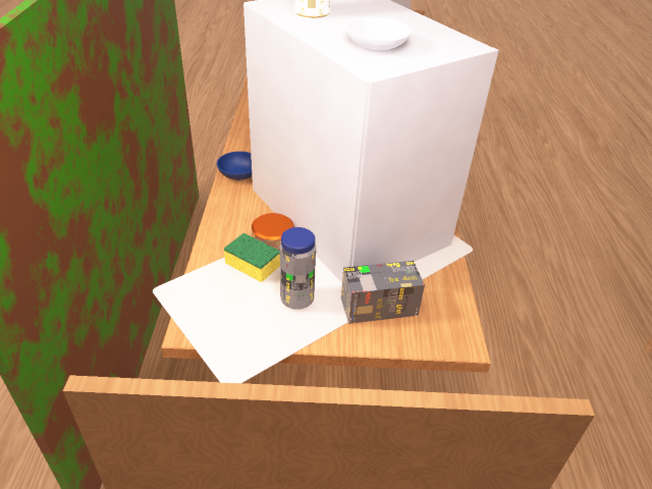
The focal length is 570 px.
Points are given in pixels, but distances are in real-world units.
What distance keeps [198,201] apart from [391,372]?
1110 millimetres

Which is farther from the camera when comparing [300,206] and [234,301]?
[300,206]

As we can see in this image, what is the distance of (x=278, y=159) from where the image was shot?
3.643 feet

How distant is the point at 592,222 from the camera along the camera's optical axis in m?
2.339

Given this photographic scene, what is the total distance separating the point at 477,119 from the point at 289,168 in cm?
35.3

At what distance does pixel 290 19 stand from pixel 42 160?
52.0 centimetres

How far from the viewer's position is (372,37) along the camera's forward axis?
907mm

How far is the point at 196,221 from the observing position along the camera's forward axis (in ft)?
7.329

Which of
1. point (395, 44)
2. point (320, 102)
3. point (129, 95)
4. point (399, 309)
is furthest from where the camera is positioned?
point (129, 95)

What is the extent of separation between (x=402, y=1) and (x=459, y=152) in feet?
1.999

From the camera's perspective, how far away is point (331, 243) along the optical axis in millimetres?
1041

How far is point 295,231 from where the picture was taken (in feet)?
3.080

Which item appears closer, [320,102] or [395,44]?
[395,44]

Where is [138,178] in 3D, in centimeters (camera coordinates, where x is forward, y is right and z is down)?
(158.1, -52.4, -18.3)

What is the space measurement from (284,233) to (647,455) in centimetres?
126.6

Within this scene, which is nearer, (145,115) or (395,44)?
(395,44)

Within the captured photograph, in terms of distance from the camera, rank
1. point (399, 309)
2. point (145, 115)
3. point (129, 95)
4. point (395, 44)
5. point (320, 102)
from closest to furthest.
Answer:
1. point (395, 44)
2. point (320, 102)
3. point (399, 309)
4. point (129, 95)
5. point (145, 115)

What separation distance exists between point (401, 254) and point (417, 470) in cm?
46.6

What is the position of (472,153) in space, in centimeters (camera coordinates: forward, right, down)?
(101.6, 26.2, -16.3)

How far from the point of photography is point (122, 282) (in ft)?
4.918

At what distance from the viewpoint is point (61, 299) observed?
45.18 inches

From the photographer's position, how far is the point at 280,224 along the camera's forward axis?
113.0 centimetres

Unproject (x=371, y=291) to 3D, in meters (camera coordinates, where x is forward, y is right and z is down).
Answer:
(0.940, 0.075, 0.079)
